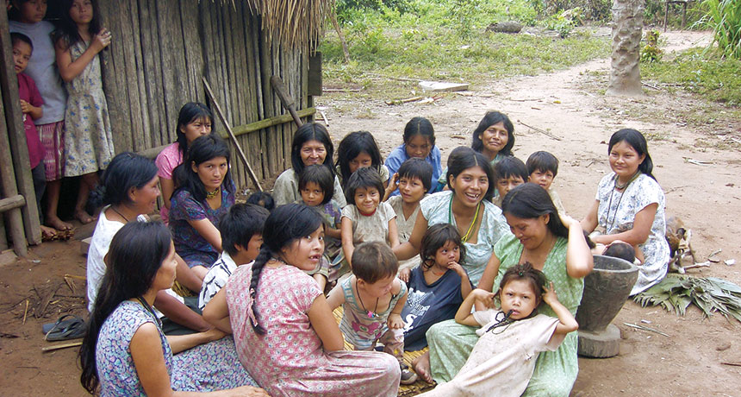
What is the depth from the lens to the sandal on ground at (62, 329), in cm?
350.0
